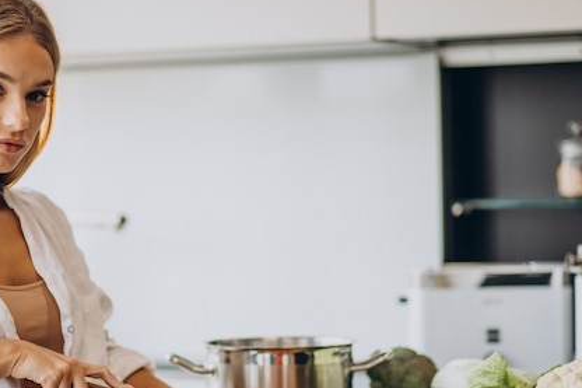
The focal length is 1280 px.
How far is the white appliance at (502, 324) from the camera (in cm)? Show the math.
Endpoints: (409, 318), (573, 318)
True span ≈ 39.3 cm
Span in the image = 573 − 409 = 164 px
Distance = focal length × true span / span in the image = 1280 × 39.3 / 164 = 306.7 cm
